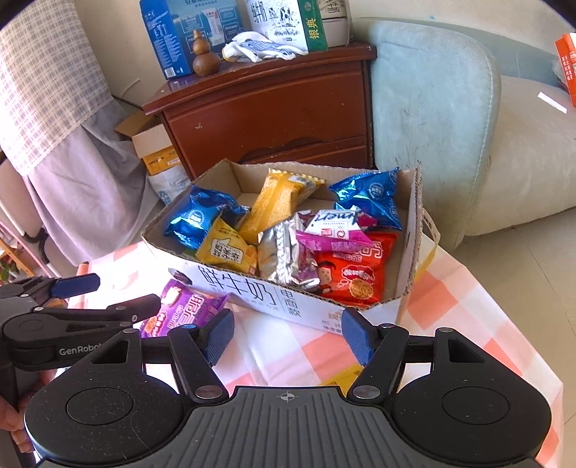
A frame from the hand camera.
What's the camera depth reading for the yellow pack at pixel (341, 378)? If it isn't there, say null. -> 0.213 m
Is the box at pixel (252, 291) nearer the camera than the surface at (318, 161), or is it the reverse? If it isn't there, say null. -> the box at pixel (252, 291)
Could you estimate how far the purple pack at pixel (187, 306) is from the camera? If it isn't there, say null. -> 0.261 m
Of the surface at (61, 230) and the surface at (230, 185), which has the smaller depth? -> the surface at (230, 185)
